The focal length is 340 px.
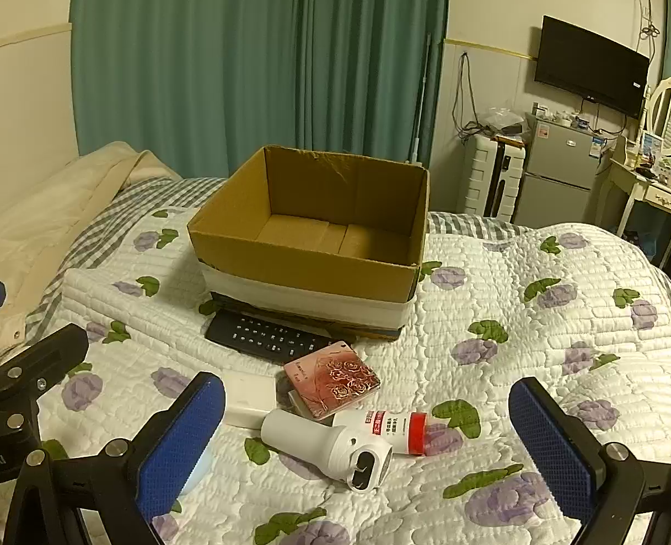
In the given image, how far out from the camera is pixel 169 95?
1105 mm

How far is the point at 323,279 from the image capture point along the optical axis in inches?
11.49

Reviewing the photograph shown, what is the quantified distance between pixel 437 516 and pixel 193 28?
1583mm

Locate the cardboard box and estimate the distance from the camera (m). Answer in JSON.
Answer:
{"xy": [309, 260], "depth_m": 0.282}

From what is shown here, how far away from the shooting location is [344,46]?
181.0 centimetres

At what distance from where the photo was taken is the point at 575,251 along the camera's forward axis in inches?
14.33

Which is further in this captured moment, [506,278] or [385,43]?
[385,43]

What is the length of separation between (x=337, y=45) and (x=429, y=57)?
0.581 m

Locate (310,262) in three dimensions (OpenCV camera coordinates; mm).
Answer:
(-21, -8, 283)

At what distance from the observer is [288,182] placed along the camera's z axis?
44.4cm

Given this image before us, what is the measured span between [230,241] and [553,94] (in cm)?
205.1

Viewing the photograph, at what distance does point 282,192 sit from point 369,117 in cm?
181.7

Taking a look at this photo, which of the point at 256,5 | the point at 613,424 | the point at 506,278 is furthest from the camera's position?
the point at 256,5

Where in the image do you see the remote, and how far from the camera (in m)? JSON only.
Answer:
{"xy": [265, 335], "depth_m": 0.338}

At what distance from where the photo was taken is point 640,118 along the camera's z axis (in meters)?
1.228

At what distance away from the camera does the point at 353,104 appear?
78.44 inches

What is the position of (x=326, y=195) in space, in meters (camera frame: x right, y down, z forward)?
(-0.013, -0.103, 0.446)

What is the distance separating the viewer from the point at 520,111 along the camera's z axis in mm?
1511

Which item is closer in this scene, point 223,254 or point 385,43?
point 223,254
